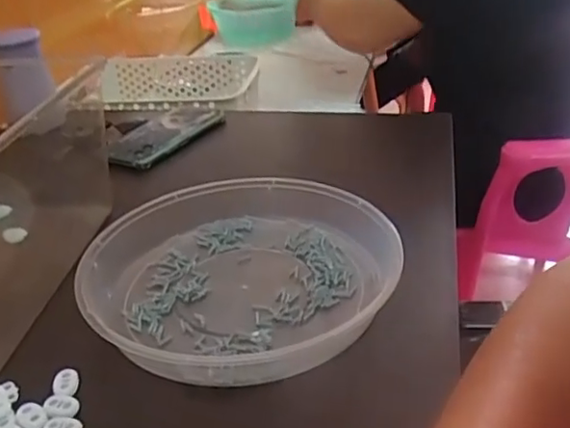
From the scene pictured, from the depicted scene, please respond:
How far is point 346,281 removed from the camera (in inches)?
18.33

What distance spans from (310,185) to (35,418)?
0.289 metres

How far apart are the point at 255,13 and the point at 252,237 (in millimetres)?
1236

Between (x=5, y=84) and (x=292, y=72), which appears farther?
(x=292, y=72)

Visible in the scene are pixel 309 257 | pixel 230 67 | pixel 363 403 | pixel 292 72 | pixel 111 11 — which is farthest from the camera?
pixel 111 11

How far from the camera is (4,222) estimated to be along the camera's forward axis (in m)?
0.590

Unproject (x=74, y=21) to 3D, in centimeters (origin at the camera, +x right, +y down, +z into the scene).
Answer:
(-58.7, -53.6, 169.3)

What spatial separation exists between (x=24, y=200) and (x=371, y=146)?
421 mm

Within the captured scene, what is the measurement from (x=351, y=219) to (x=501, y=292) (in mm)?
1336

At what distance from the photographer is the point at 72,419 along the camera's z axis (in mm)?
365

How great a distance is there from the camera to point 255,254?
0.513 metres

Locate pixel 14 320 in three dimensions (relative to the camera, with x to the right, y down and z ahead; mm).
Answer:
(-194, 77, 436)

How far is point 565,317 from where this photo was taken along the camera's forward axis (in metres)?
0.297

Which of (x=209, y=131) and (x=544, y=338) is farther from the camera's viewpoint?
(x=209, y=131)

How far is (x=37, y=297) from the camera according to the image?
0.465 metres

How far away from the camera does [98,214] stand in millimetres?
603

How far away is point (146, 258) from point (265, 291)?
11.4cm

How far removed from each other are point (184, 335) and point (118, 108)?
22.05 inches

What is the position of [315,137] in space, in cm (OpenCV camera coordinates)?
(4.0, -10.1, 80.2)

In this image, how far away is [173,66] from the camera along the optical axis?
3.551ft

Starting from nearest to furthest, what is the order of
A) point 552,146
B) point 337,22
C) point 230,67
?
point 552,146, point 230,67, point 337,22

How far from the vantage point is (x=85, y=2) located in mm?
1630

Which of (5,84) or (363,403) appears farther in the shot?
(5,84)
